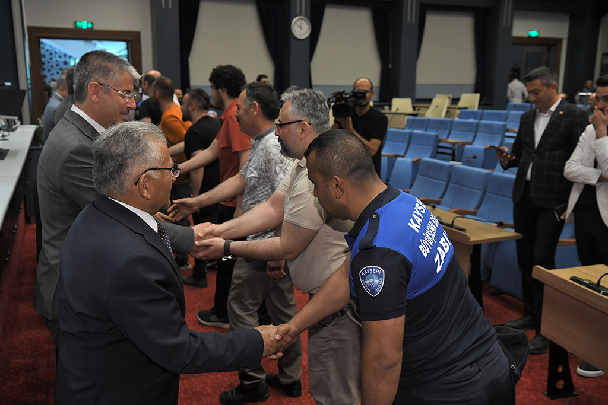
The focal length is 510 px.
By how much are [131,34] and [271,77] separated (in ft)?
10.7

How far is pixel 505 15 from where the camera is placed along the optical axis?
1308cm

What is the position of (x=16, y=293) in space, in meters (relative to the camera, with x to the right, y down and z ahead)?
(-2.21, 0.70, 3.93)

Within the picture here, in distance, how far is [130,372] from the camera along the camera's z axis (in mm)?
1277

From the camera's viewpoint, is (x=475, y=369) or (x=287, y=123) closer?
(x=475, y=369)

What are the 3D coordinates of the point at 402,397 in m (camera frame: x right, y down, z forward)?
(0.27, 0.53, 1.40)

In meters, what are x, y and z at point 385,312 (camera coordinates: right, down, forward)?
(0.19, 0.26, 1.23)

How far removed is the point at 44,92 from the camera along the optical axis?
9961mm

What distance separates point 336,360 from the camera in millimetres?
1928

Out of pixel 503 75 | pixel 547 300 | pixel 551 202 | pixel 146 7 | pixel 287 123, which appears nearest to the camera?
pixel 287 123

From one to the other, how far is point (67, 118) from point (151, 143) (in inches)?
29.7

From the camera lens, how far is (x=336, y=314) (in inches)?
74.9

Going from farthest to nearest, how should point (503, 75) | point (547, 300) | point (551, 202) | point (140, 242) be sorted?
1. point (503, 75)
2. point (551, 202)
3. point (547, 300)
4. point (140, 242)

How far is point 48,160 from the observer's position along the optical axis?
1789mm

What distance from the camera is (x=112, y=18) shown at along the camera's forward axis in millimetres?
10367

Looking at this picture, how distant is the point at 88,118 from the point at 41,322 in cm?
216

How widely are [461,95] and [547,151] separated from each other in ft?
37.1

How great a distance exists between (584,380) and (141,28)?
1039cm

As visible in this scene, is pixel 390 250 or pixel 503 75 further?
pixel 503 75

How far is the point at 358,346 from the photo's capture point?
6.34 feet

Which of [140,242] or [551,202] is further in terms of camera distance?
[551,202]

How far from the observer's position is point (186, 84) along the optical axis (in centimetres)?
1103

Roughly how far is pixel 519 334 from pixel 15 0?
805 centimetres
